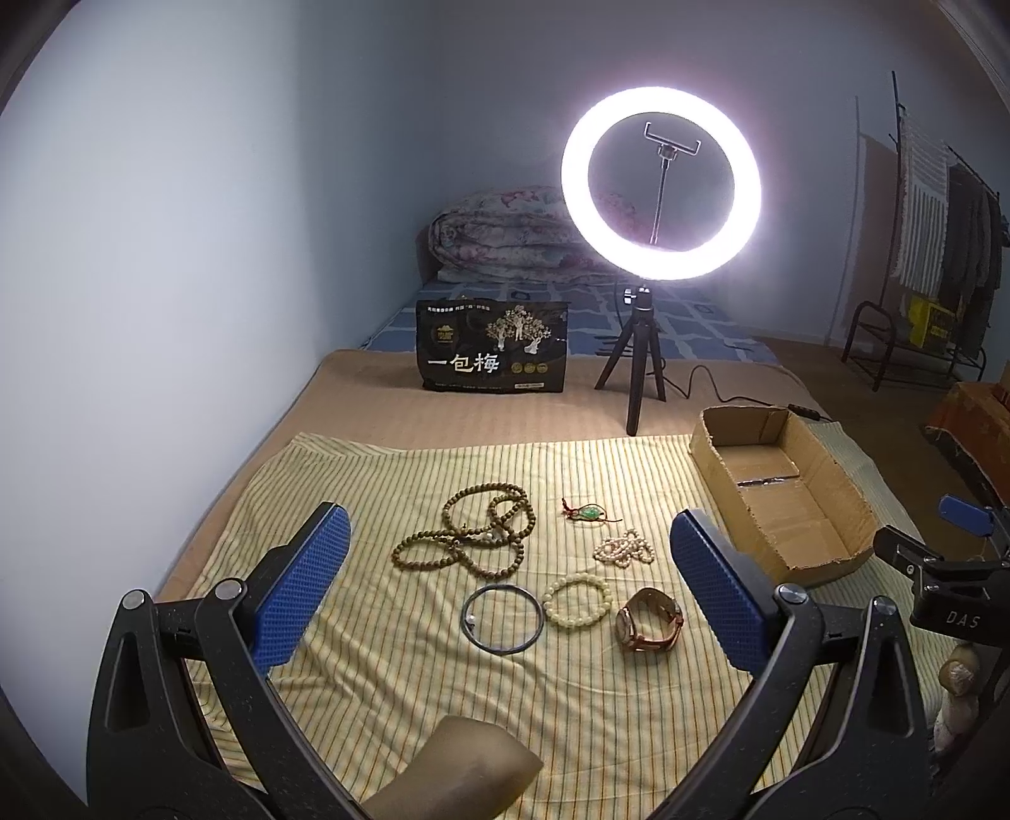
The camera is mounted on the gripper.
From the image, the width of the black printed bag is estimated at 5.8 in.
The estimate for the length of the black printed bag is 9.2 in.
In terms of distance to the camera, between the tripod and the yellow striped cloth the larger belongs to the tripod.
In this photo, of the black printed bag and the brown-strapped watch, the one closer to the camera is the brown-strapped watch.
